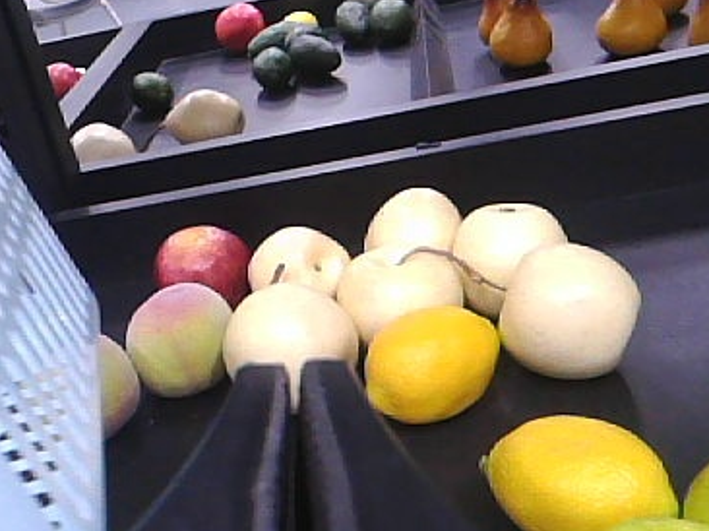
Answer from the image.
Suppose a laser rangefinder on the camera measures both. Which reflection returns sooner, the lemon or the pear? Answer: The lemon.
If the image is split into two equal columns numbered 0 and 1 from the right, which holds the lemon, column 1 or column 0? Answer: Column 0.
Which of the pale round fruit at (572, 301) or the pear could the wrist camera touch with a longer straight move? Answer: The pear.
